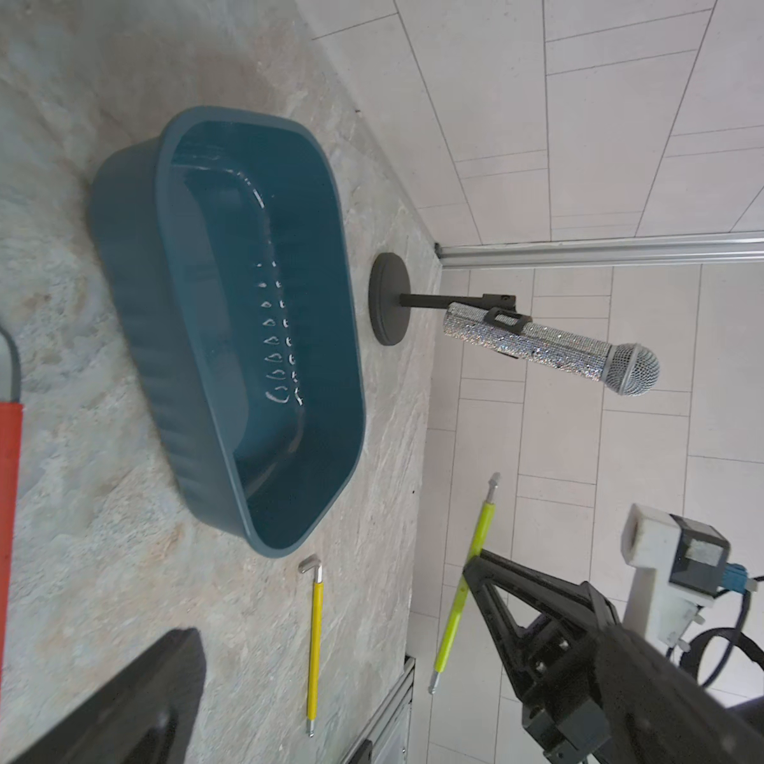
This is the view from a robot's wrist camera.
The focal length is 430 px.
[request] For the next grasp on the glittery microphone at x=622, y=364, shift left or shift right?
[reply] Right.
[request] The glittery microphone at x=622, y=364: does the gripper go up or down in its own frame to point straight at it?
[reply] Down.
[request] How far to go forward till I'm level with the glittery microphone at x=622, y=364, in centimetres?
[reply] Around 32 centimetres.
